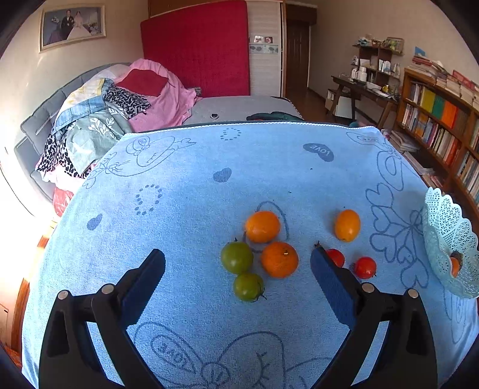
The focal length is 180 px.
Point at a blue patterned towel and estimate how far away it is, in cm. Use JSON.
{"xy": [186, 185], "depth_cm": 28.8}
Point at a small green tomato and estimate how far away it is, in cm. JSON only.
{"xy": [248, 286], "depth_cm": 15.6}
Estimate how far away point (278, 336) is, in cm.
13.7
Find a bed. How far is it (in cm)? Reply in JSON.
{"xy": [233, 108], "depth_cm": 162.2}
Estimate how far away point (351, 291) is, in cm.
6.3
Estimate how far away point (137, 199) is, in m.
0.271
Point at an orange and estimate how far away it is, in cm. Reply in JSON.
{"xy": [279, 259], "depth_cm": 16.9}
